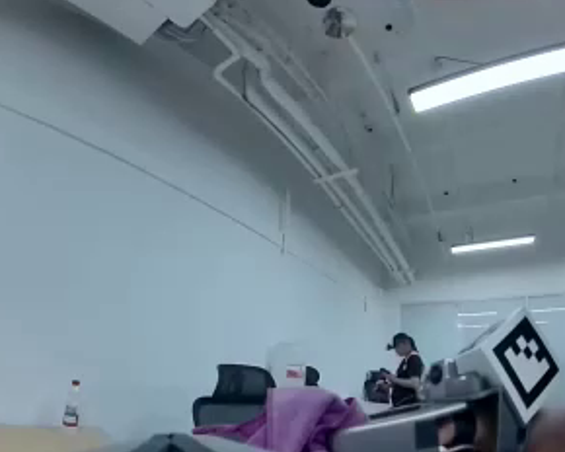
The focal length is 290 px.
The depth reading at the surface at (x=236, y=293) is 204 centimetres.
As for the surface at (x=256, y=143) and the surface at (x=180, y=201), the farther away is the surface at (x=256, y=143).
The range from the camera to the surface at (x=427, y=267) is 529 centimetres.
